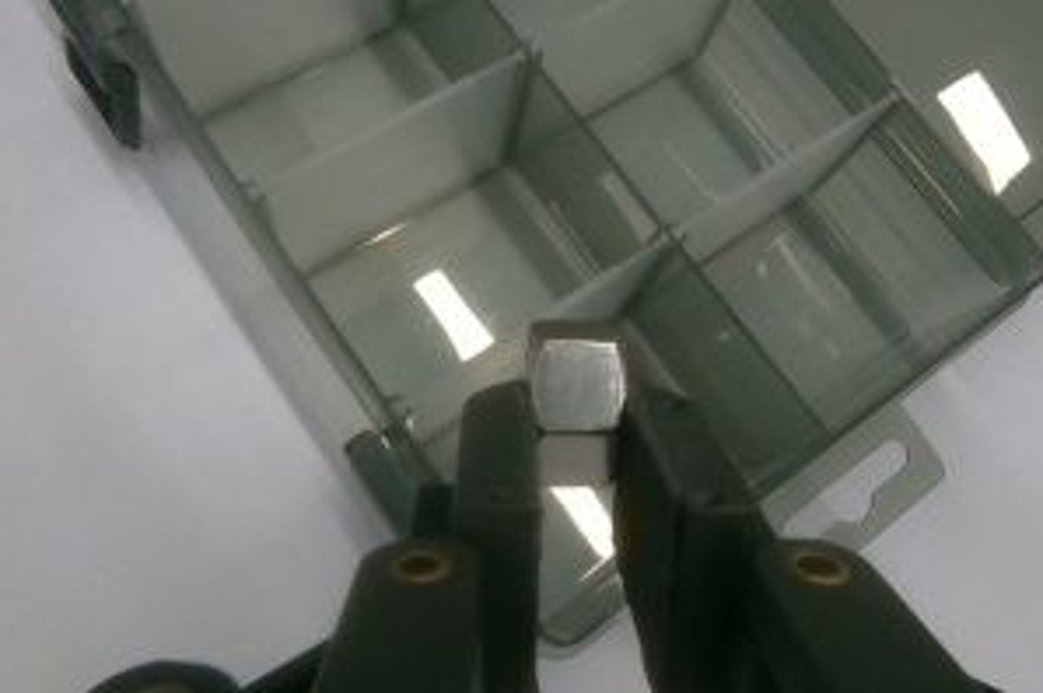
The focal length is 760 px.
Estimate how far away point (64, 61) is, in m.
0.186
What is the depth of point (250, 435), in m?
0.168
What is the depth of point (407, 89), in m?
0.193
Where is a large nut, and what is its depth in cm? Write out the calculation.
Position in the image: (579, 376)
Opposite edges: (577, 323), (577, 484)
Span in pixels = 484 - 323 = 161 px
True span ≈ 2.1 cm
Distance = focal length * true span / span in pixels = 760 * 2.1 / 161 = 9.9 cm
